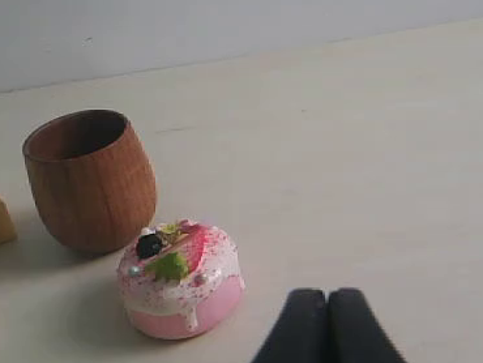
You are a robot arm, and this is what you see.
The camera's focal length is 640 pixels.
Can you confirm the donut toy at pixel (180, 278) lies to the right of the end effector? Nope.
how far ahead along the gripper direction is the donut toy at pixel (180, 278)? Roughly 195 mm.
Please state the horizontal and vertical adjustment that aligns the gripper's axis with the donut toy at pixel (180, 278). Left by 73 mm, then down by 104 mm.
